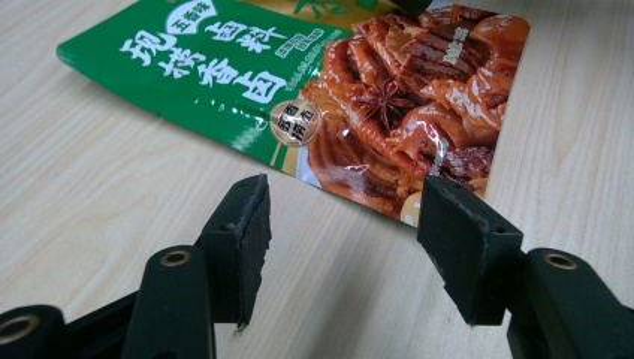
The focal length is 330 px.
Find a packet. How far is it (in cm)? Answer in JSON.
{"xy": [353, 91], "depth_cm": 16.7}
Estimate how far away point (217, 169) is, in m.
0.16
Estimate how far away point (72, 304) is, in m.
0.13
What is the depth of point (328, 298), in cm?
12.9
